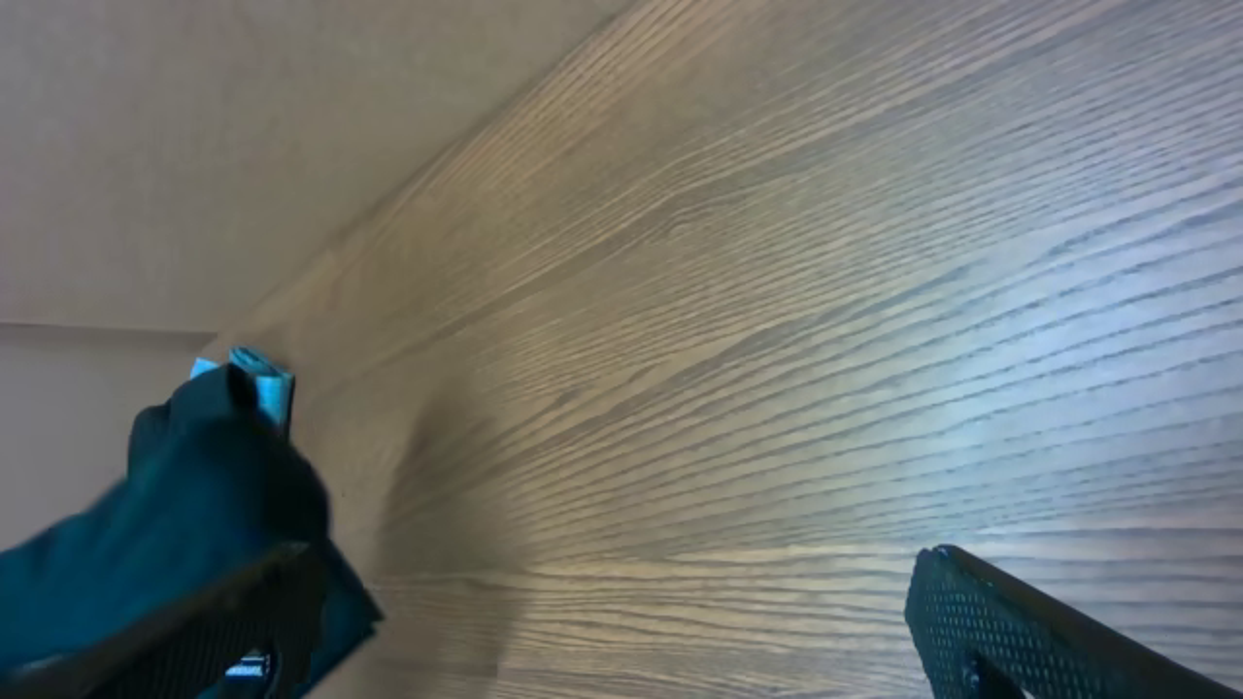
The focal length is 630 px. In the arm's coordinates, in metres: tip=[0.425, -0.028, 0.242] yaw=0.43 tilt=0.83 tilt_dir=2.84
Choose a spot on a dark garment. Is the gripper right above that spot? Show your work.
Dark garment: pixel (222, 496)
Spot straight below the gripper: (963, 462)
Offset right in the image ≈ -0.332 m
Offset up in the image ≈ -0.025 m
Image right, in the arm's axes = (cos(yaw), sin(yaw)) = (cos(0.43), sin(0.43)) = (0.909, 0.417)
Image up, in the arm's axes = (-sin(yaw), cos(yaw)) = (-0.417, 0.909)
Move = offset right × image right + offset up × image up = -0.332 × (0.909, 0.417) + (-0.025) × (-0.417, 0.909) = (-0.291, -0.161) m
Target = tip + move = (0.425, -0.028) + (-0.291, -0.161) = (0.134, -0.189) m
Distance to move = √((-0.291)² + (-0.161)²) = 0.333 m
Lined up (within 0.02 m)? 0.333 ≥ 0.02, so no
